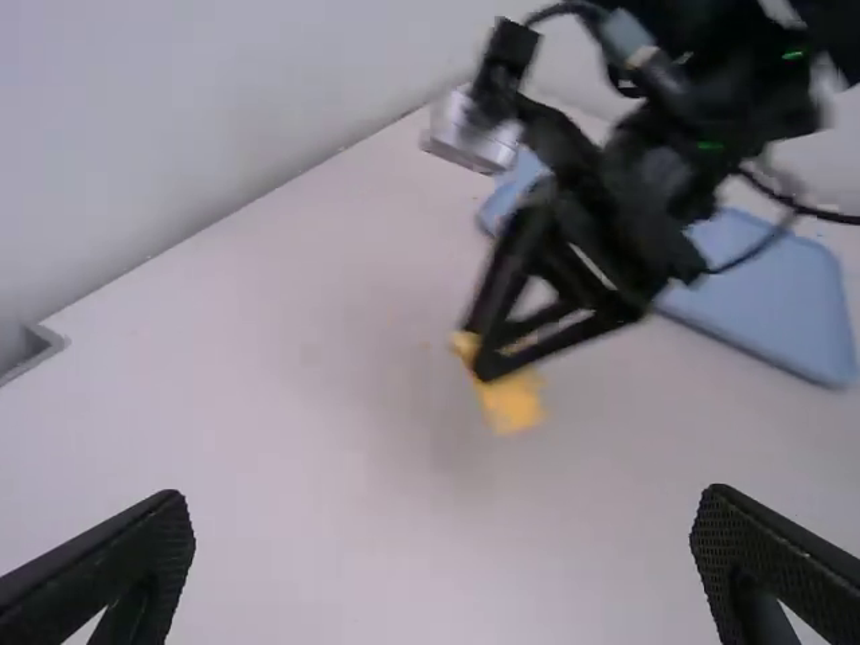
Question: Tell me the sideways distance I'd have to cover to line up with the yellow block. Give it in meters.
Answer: From here, 0.031 metres right.

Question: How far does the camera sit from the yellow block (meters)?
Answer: It's about 0.247 metres away.

